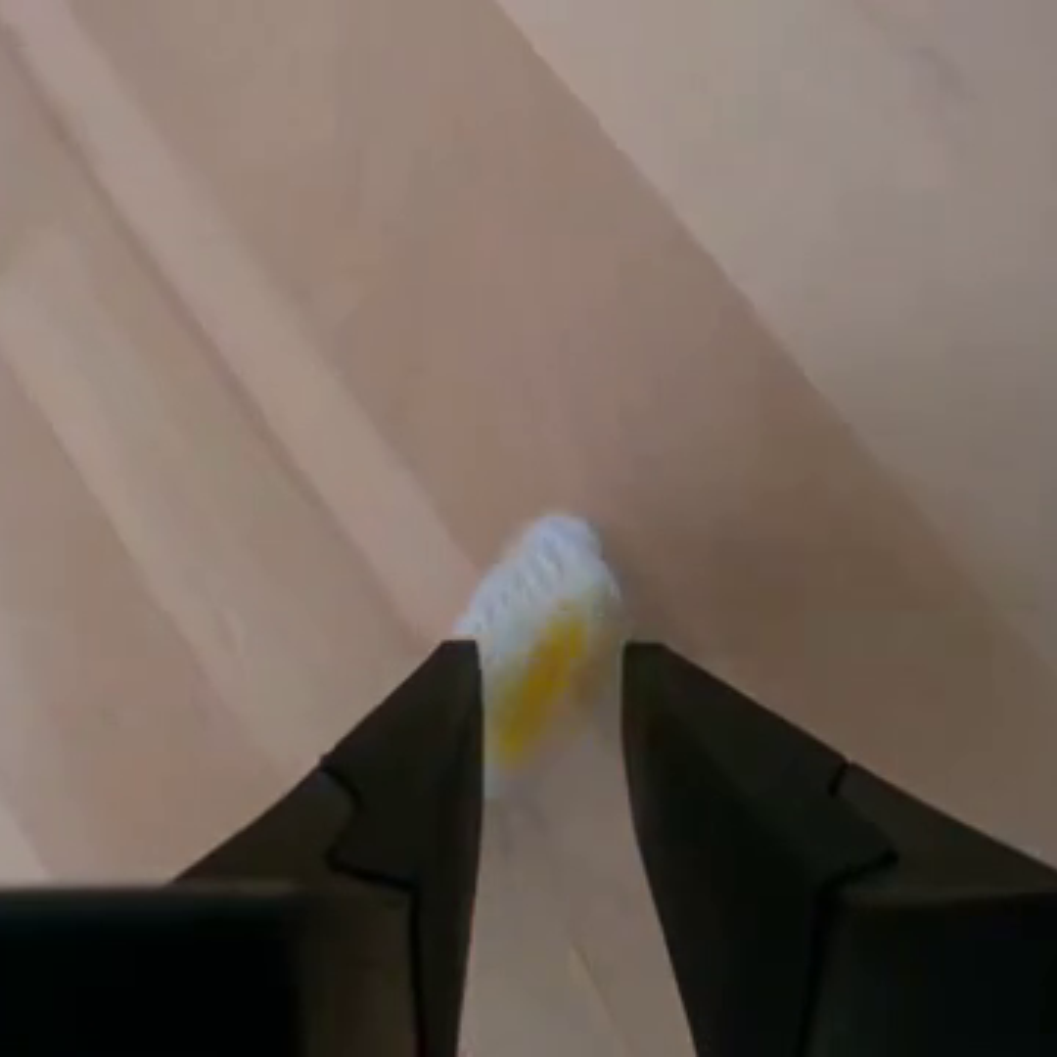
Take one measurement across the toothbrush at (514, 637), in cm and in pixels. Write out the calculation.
True size: about 1.9 cm
Opposite edges: (474, 597), (579, 700)
Size in pixels = sqrt((579 - 474)^2 + (700 - 597)^2) = 147 px
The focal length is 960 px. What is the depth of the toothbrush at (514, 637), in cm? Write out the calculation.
Depth = focal length * true size / size in pixels = 960 * 1.9 / 147 = 12.4 cm
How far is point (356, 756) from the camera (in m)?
0.075
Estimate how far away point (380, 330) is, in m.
0.128
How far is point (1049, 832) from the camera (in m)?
0.103
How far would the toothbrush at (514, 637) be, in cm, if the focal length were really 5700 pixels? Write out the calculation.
Depth = focal length * true size / size in pixels = 5700 * 1.9 / 147 = 73.7 cm
